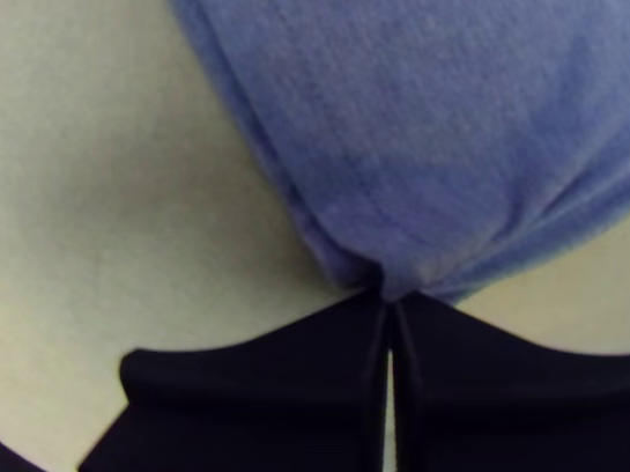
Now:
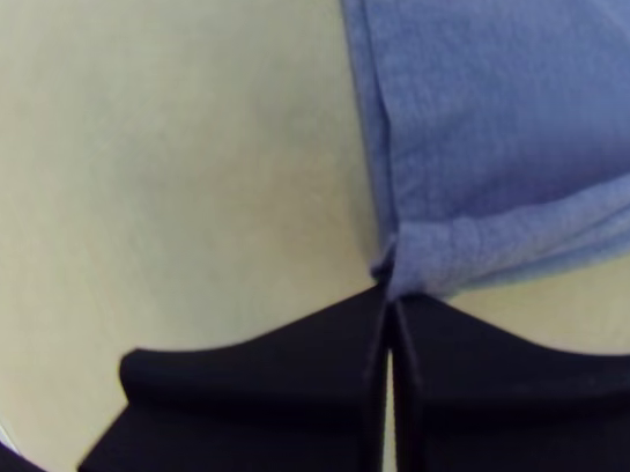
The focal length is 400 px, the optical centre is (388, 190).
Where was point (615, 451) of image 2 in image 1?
on the gripper
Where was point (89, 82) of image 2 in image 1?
out of view
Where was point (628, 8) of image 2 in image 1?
out of view
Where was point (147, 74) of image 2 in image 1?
out of view
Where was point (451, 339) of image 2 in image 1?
on the gripper
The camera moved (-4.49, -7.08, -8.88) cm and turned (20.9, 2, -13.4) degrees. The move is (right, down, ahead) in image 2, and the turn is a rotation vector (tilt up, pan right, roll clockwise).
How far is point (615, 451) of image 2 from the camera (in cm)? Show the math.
Same point in image 1: it moves with the camera, so can't triangulate
Depth by eye: about 3.3 cm
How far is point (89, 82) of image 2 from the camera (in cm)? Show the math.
Same point in image 1: out of view, so can't triangulate
Depth by eye: about 12.7 cm
